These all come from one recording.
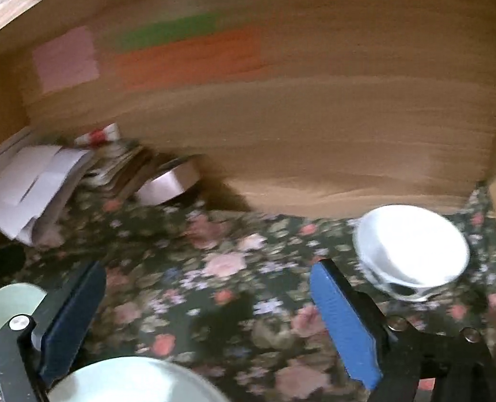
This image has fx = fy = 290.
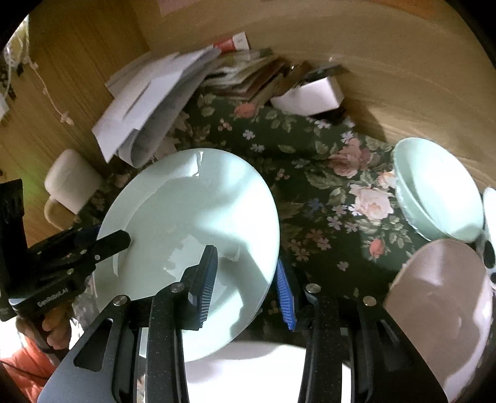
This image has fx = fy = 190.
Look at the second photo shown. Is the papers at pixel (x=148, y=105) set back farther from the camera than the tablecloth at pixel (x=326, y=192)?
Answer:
No.
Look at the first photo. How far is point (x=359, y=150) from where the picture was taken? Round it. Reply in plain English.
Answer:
Roughly 0.35 meters.
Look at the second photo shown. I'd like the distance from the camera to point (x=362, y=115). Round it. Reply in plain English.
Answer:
Roughly 0.20 meters from the viewpoint.
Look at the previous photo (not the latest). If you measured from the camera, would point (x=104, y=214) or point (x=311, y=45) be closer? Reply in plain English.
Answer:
I'd say point (x=311, y=45).
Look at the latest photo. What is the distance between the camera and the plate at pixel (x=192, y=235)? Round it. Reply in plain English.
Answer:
Close to 0.14 meters.
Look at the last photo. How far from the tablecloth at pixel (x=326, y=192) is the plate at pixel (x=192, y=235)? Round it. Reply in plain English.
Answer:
Roughly 0.14 meters.
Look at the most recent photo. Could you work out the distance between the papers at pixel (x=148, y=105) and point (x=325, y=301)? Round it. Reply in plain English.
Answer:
Close to 0.19 meters.
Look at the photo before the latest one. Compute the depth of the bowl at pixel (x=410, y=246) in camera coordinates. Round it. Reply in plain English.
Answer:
The depth is 0.34 meters.
